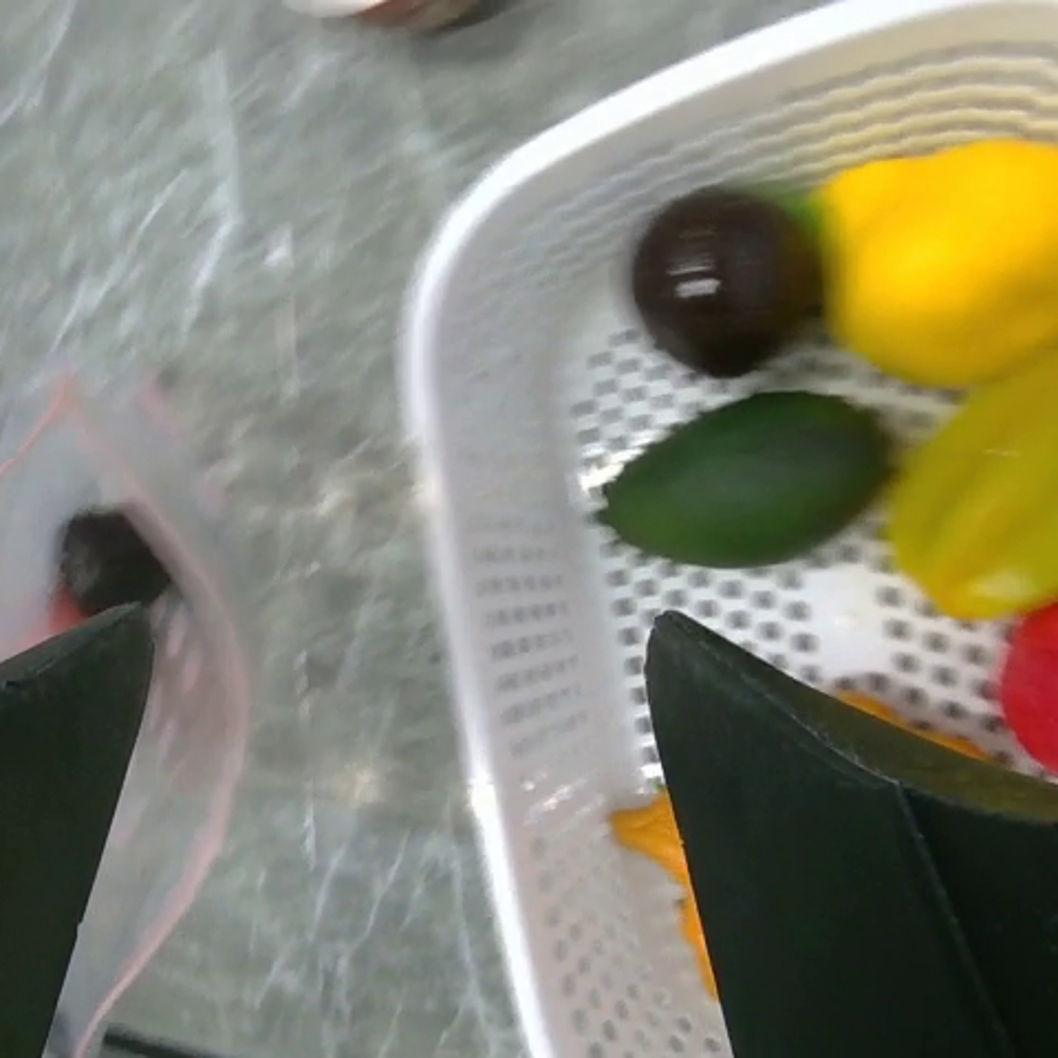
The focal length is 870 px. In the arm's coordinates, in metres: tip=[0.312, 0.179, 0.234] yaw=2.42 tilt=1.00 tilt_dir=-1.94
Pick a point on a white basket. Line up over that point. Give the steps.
White basket: at (534, 384)
Spot straight below the gripper: (680, 587)
Error right in the picture ≈ -0.056 m
Error up in the picture ≈ 0.083 m
Picture right, in the arm's axes = (cos(yaw), sin(yaw)) = (cos(2.42), sin(2.42)) = (-0.751, 0.661)
Picture up, in the arm's axes = (-sin(yaw), cos(yaw)) = (-0.661, -0.751)
Move = error right · picture right + error up · picture up = -0.056 · (-0.751, 0.661) + 0.083 · (-0.661, -0.751) = (-0.013, -0.099) m
Target = tip + move = (0.312, 0.179) + (-0.013, -0.099) = (0.299, 0.080) m
Distance to move = √((-0.013)² + (-0.099)²) = 0.100 m
Lined up to begin with (within 0.02 m)? 0.100 ≥ 0.02, so no
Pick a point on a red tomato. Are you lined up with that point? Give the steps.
Red tomato: at (1054, 688)
Spot straight below the gripper: (680, 587)
Error right in the picture ≈ 0.115 m
Error up in the picture ≈ -0.024 m
Picture right, in the arm's axes = (cos(yaw), sin(yaw)) = (cos(2.42), sin(2.42)) = (-0.751, 0.661)
Picture up, in the arm's axes = (-sin(yaw), cos(yaw)) = (-0.661, -0.751)
Move = error right · picture right + error up · picture up = 0.115 · (-0.751, 0.661) + (-0.024) · (-0.661, -0.751) = (-0.071, 0.094) m
Target = tip + move = (0.312, 0.179) + (-0.071, 0.094) = (0.241, 0.273) m
Distance to move = √((-0.071)² + 0.094²) = 0.118 m
Lined up (within 0.02 m)? 0.118 ≥ 0.02, so no
